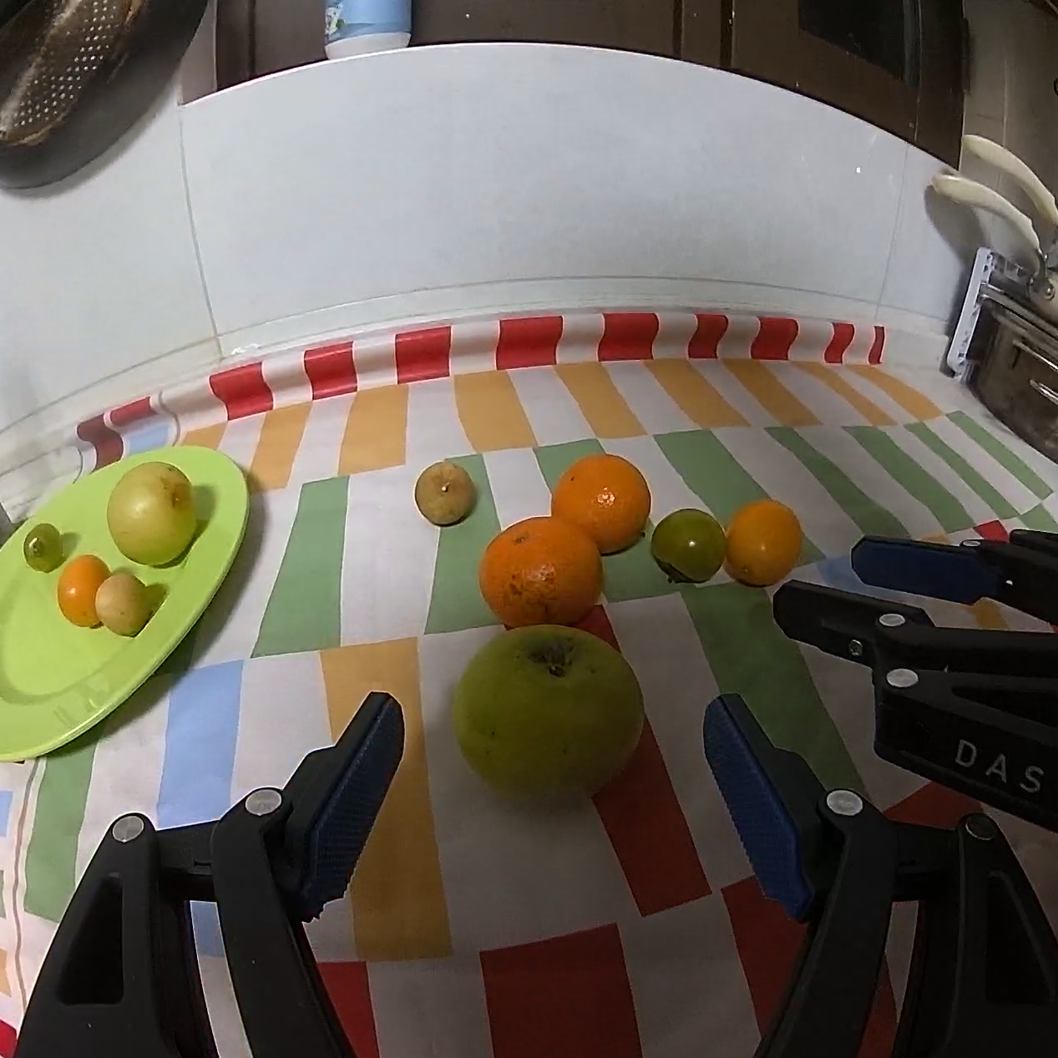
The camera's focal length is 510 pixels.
Were the photo reflected across its horizontal midline, where would the small orange fruit at x=762, y=541 end up, right or left?
=> right
If the small green fruit at x=688, y=544 were put where the big green apple at x=548, y=711 is and the big green apple at x=548, y=711 where the small green fruit at x=688, y=544 is, would the big green apple at x=548, y=711 be moving toward the camera?
=> no
If a depth image from this camera shows near things brighter, would the brownish fruit at x=443, y=493 appear darker than the big green apple at x=548, y=711?
=> yes
If the arm on the image's right takes whichever of the two is further right, which does it take, the big green apple at x=548, y=711 or the small orange fruit at x=762, y=541?
=> the small orange fruit
For the small green fruit at x=688, y=544 to come early in a sideways sweep across the picture, which side should the sweep start on, right or left?
=> right
Asked to hand over the right-hand one of the two as seen in the picture, which would you give, the small green fruit at x=688, y=544 or the brownish fruit at x=443, y=493?
=> the small green fruit
